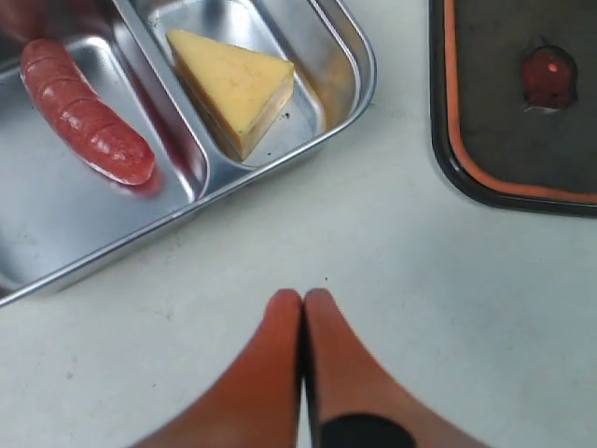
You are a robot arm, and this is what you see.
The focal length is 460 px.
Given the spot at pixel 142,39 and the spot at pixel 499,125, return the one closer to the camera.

spot at pixel 142,39

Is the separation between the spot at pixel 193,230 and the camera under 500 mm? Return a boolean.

true

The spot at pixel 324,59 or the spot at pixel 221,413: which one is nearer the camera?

spot at pixel 221,413

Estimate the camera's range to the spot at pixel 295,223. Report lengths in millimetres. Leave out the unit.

250

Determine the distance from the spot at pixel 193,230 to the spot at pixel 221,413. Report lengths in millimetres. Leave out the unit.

182

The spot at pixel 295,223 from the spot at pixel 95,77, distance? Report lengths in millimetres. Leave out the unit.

139

